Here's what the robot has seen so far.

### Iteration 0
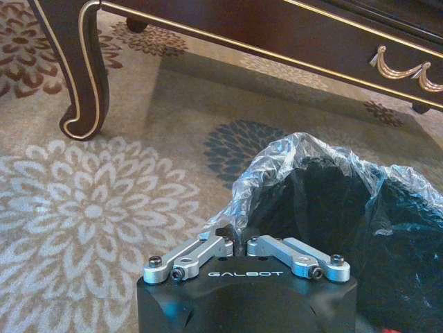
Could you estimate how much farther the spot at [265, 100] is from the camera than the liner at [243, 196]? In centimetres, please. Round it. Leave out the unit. 85
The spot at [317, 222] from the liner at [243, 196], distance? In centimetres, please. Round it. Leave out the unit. 10
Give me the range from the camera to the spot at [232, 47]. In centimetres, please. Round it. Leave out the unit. 51
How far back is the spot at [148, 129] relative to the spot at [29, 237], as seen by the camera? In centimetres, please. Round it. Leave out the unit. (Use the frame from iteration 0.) 28
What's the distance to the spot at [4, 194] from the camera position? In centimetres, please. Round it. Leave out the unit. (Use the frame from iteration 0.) 50

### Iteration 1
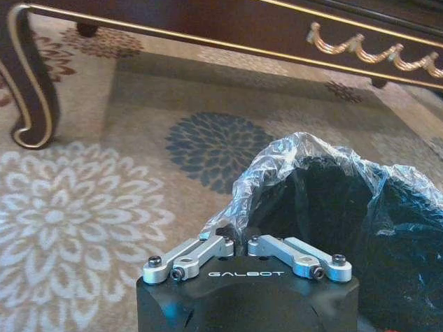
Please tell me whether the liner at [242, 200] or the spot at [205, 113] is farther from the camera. spot at [205, 113]

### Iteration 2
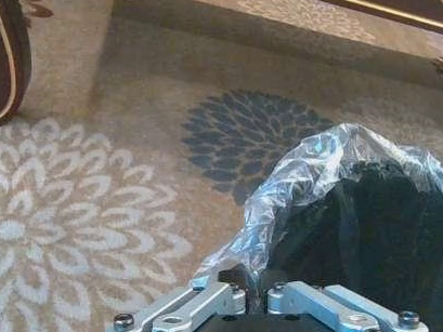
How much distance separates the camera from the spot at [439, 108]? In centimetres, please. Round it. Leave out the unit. 114
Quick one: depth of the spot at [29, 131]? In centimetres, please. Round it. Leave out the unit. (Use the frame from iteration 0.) 62

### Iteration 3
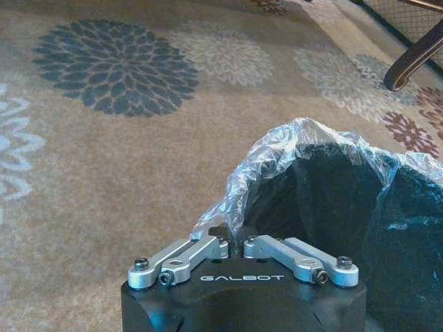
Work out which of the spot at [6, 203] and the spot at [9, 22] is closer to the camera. spot at [6, 203]
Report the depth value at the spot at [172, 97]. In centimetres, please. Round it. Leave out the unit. 72
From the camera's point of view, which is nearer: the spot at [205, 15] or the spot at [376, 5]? spot at [205, 15]
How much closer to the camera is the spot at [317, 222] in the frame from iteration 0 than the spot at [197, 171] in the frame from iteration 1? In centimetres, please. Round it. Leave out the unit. 45
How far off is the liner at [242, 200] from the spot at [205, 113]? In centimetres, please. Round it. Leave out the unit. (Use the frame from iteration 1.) 75
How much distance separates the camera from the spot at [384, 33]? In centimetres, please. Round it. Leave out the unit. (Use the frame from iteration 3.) 168
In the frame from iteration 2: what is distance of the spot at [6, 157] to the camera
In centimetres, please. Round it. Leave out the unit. 63
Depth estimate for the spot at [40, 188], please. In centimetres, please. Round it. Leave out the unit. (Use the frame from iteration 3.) 47
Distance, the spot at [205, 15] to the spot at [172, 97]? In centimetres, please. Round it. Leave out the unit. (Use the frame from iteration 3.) 50
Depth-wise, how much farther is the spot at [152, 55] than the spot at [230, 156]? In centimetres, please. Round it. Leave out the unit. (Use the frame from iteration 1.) 35
